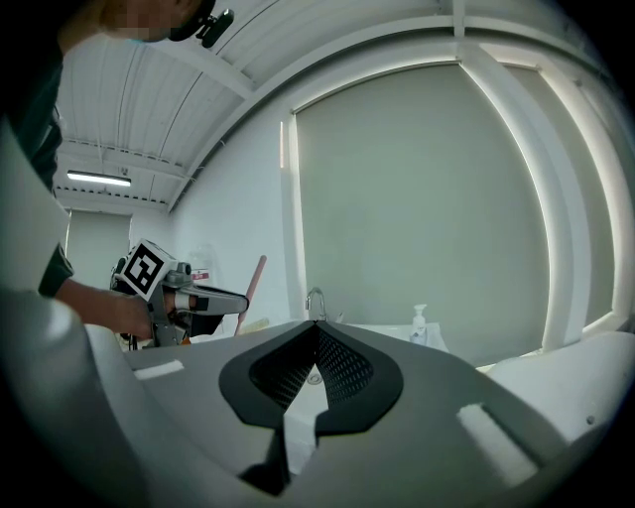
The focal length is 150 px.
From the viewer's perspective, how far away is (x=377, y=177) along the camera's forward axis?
760 millimetres

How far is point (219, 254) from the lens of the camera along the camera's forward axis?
1.30 meters

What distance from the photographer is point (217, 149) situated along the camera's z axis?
1.56 m

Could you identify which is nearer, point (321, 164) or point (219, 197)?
point (321, 164)

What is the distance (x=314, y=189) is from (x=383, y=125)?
2.019ft

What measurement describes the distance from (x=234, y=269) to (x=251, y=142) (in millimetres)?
1154

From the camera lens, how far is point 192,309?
16.4 cm

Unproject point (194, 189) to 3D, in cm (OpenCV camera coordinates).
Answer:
(-197.6, -100.1, 191.1)

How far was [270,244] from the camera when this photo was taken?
931mm

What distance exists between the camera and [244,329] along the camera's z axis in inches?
29.05

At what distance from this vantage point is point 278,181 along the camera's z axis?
920mm

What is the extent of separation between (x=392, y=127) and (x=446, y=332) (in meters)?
1.19

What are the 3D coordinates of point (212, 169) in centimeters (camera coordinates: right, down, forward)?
(-135.7, -106.1, 156.1)

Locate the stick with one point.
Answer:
[252,282]

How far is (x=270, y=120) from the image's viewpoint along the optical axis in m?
1.03

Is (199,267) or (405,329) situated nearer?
(405,329)

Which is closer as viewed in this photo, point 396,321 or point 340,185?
point 396,321

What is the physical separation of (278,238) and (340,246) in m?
0.38
